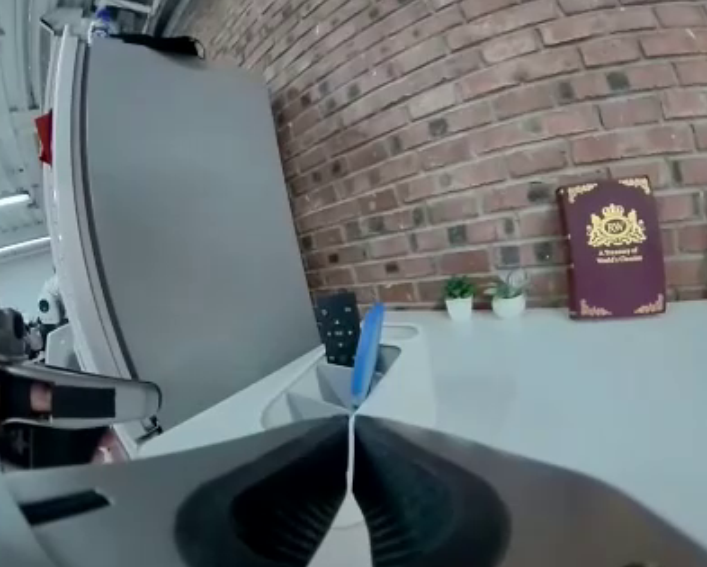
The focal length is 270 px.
So how far away from us is pixel (240, 161) in this picture (metres)? Number only. -> 0.629
So how far away from us is pixel (420, 60) in this picture (metres)? Number only. -> 0.501
So how far away from us is pixel (378, 195) in this picture (metres)? Number only. -> 0.657
So how far away from us is pixel (414, 292) in this picture (metres)? Number only. -> 0.665
So how far away from us is pixel (522, 416) in this picture (metres)? Number only. -> 0.239
So how far away from us is pixel (295, 166) in this picture (metres)? Number only. -> 0.801
Less than 0.4 m between the lens and pixel (418, 375)? Yes or no? -> Yes.
